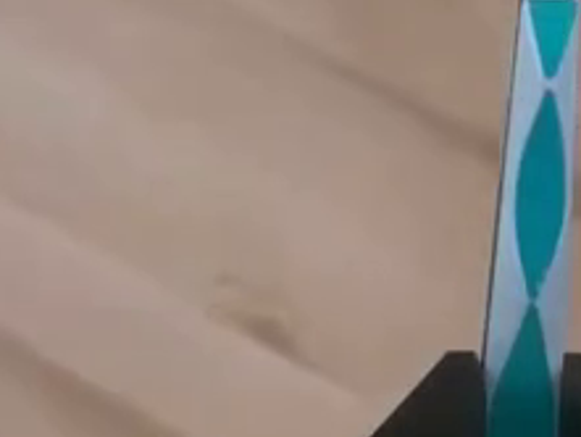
(1) How far does the camera sit from the point at (x=93, y=322)?
(1) 3.4 in
(2) 8.0 in
(3) 5.2 in
(4) 12.2 in
Solution: (4)
(2) Judging from the image, how far is the point at (x=93, y=322) from the point at (x=193, y=17)?
(1) 4.3 in
(2) 6.5 in
Solution: (1)
(3) Distance between the point at (x=477, y=335) and the point at (x=487, y=167) please
(1) 2.1 in
(2) 1.0 in
Solution: (1)
(4) i need the depth for the point at (x=487, y=167)
(1) 10.4 in
(2) 16.3 in
(3) 25.6 in
Solution: (1)
(5) Give me the range from the camera to the point at (x=216, y=322).
(1) 19.1 in
(2) 11.6 in
Solution: (2)
